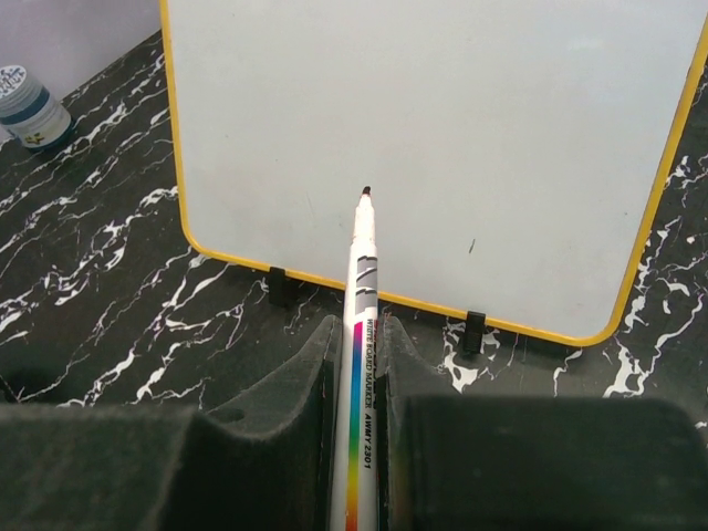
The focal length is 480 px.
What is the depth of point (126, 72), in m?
0.613
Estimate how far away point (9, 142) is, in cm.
57.3
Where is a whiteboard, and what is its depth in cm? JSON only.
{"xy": [490, 107], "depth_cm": 28.9}
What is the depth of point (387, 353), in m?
0.112
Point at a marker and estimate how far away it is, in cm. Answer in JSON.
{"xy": [354, 497], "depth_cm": 10.1}
